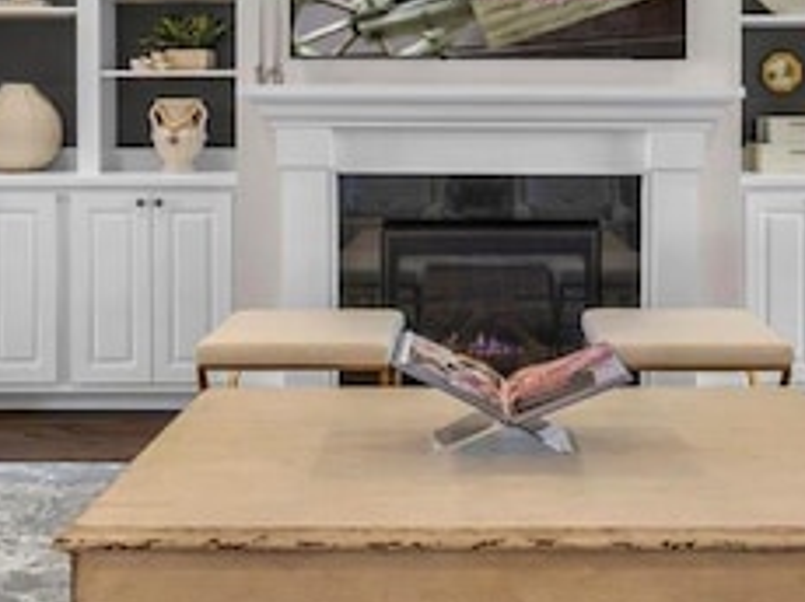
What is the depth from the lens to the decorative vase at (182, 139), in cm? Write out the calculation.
Edge pixels: (178, 96), (178, 172)
Real span parallel to the image plane ~ 28.8 cm
Span in the image = 172 - 96 = 76 px
Focal length ~ 1240 px
Depth = focal length * real span / span in the image = 1240 * 28.8 / 76 = 469.9 cm
